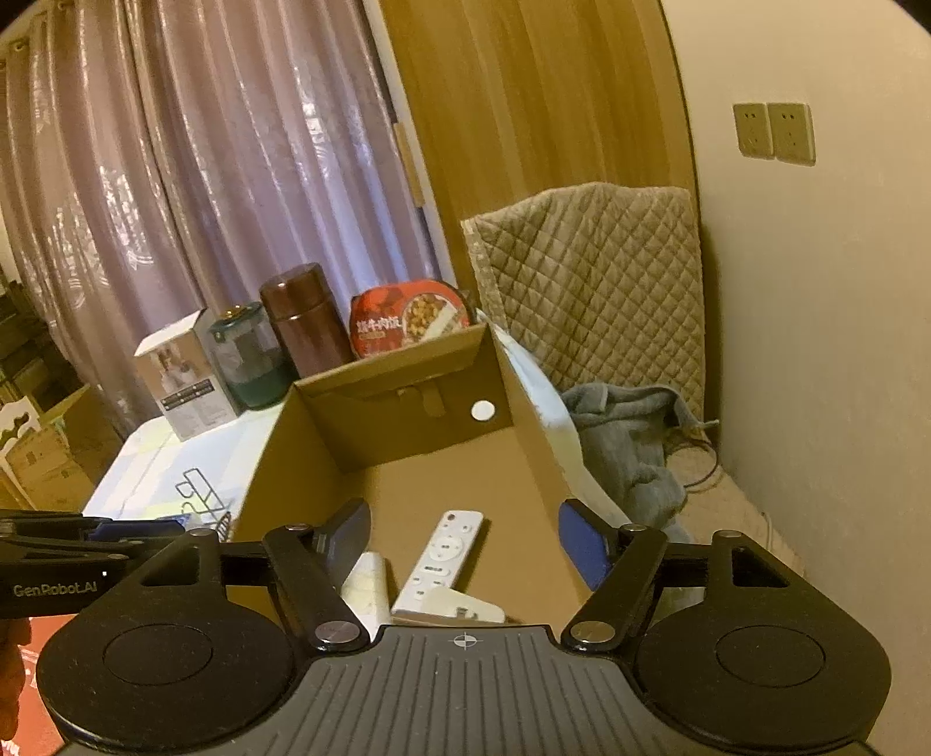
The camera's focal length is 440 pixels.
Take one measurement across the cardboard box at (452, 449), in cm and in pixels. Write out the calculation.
True size ≈ 24.5 cm
Edge pixels: (402, 584), (494, 338)
Size in pixels = sqrt((494 - 402)^2 + (584 - 338)^2) = 263 px
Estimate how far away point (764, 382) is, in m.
0.67
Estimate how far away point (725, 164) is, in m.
0.57
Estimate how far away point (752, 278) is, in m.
0.62
